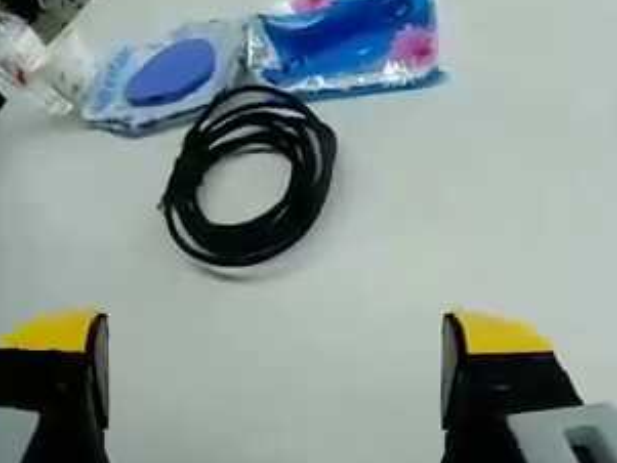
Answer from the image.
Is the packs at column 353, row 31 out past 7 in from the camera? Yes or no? Yes.
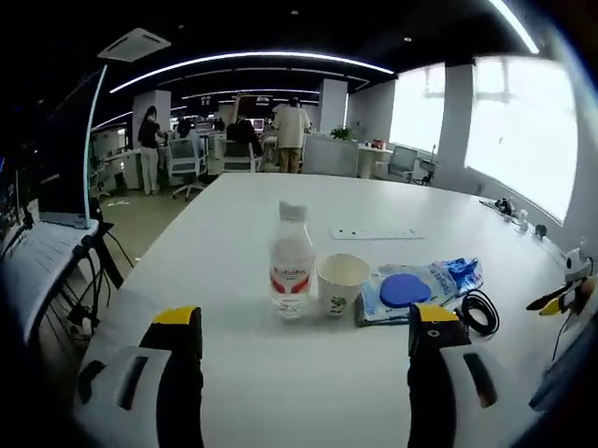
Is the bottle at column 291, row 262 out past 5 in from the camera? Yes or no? Yes.
